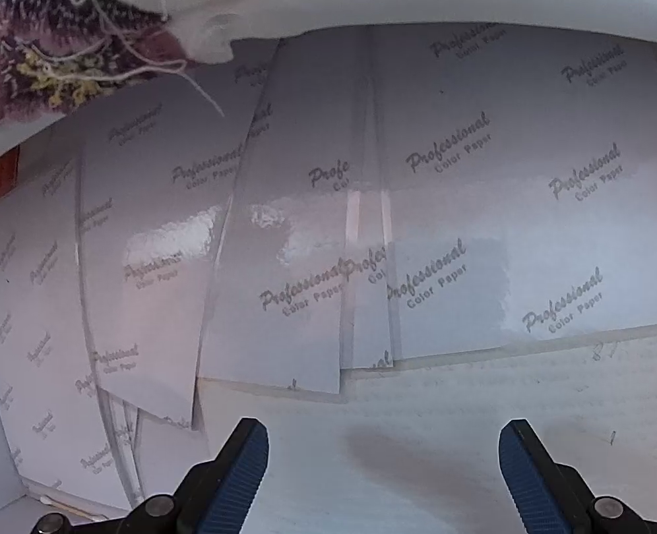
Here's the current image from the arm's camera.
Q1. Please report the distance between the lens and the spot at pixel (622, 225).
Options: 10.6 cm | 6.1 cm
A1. 10.6 cm

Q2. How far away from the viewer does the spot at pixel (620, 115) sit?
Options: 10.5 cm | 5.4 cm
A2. 10.5 cm

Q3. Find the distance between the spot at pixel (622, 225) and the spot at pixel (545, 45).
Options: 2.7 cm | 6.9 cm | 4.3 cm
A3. 6.9 cm

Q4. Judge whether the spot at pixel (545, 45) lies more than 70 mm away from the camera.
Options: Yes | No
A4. Yes

